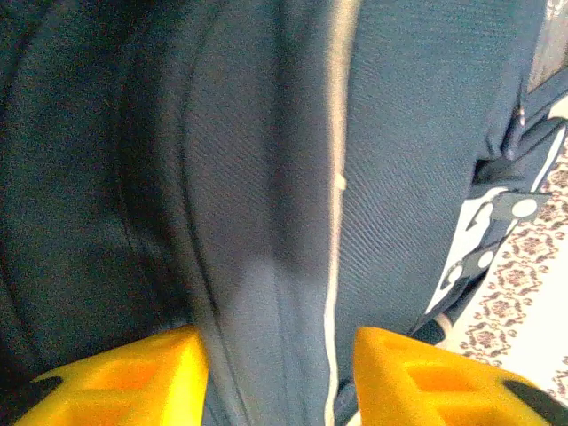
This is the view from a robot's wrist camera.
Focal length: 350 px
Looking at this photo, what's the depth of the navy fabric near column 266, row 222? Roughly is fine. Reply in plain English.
The depth is 8 centimetres.
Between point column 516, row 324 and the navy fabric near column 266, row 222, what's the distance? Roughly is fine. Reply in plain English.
roughly 67 centimetres
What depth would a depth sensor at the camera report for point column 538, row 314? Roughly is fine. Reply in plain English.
Close to 57 centimetres.
